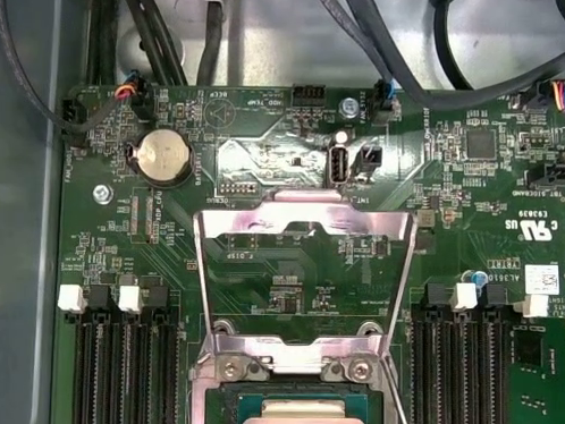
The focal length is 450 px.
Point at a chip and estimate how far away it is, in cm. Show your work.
Location: (480, 140)
Endpoints: (481, 129), (481, 159)
Span in the image = 159 − 129 = 30 px
Physical span ≈ 1.2 cm
Distance from the camera = focal length × physical span ÷ span in the image = 450 × 1.2 ÷ 30 = 18.0 cm
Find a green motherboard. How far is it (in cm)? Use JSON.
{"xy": [513, 191], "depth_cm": 17.4}
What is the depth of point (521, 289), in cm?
17.1
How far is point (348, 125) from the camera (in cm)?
17.6
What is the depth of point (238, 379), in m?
0.162
